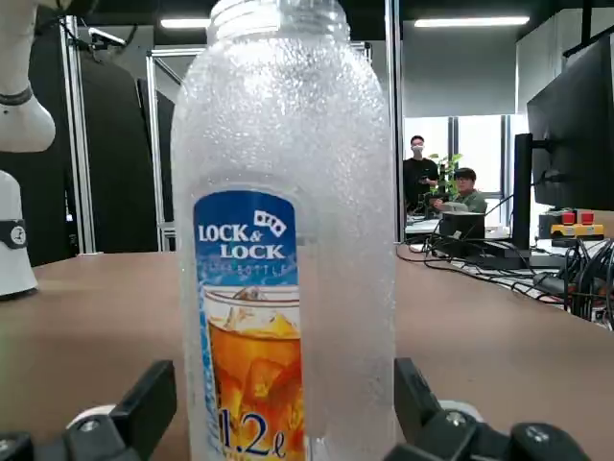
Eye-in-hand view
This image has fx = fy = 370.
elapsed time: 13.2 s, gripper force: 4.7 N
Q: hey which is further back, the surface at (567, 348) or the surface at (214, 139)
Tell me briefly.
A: Probably the surface at (567, 348).
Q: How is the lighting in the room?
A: Bright, with windows and ceiling lights
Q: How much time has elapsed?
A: The elapsed time is 13.2 s.
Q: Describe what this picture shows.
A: A clear plastic bottle with a Lock & Lock label stands on a brown table between two black gripper fingers, with two people, a monitor and cables in the background.
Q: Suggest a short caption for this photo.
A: Clear bottle between gripper fingers
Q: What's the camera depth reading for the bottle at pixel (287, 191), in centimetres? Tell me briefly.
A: 11.6cm.
